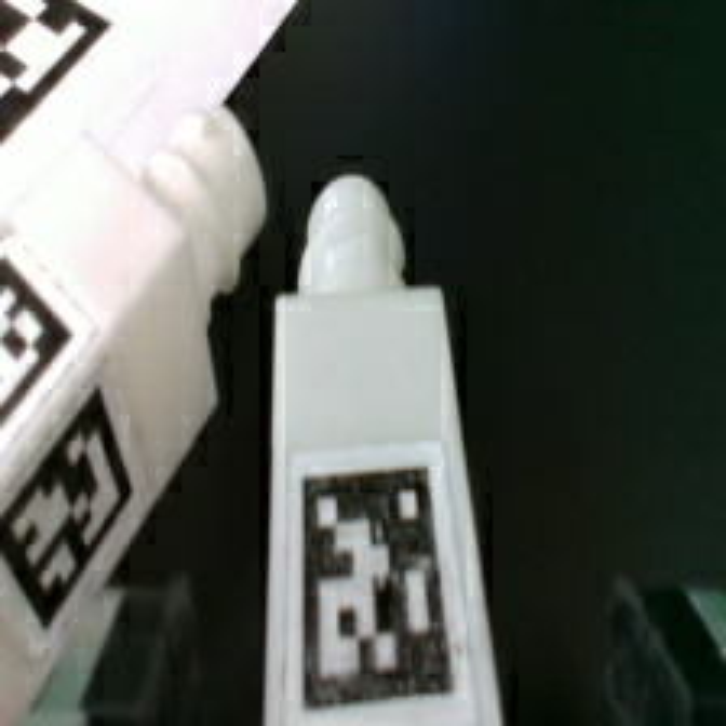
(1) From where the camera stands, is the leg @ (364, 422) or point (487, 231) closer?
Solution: The leg @ (364, 422)
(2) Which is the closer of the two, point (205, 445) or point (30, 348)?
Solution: Point (30, 348)
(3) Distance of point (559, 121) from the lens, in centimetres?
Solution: 16.7 centimetres
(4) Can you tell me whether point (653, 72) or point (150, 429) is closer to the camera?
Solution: Point (150, 429)
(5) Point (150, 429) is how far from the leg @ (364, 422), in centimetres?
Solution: 4.7 centimetres
